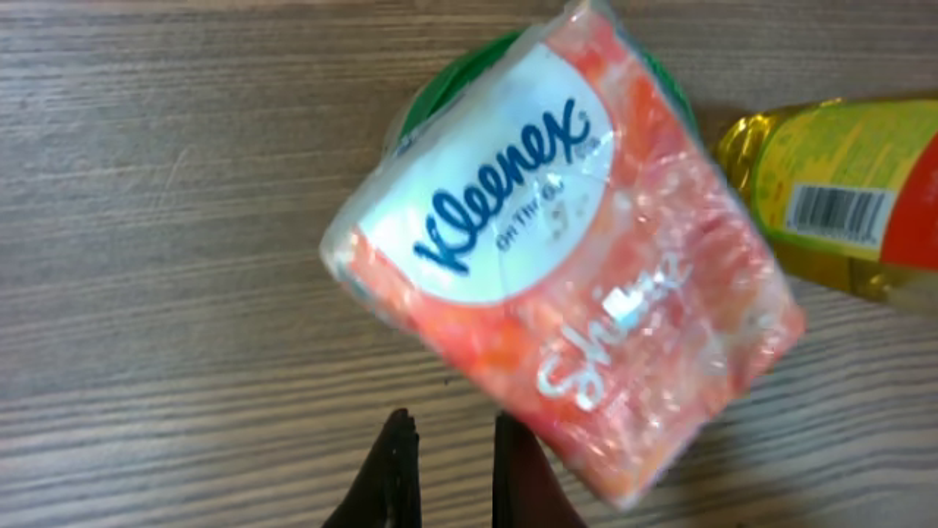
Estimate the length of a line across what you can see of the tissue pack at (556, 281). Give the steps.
Actual span ≈ 5.1 cm
Edges: (465, 372), (698, 140)
Apparent span = sqrt((698 - 465)^2 + (372 - 140)^2) = 329 px
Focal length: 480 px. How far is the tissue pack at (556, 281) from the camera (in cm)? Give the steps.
Distance from the camera = focal length * actual span / apparent span = 480 * 5.1 / 329 = 7.4 cm
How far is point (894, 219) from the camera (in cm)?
12.9
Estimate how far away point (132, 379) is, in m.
0.171
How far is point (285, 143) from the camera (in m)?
0.162
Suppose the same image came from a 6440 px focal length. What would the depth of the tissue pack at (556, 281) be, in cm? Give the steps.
Distance from the camera = focal length * actual span / apparent span = 6440 * 5.1 / 329 = 99.8 cm
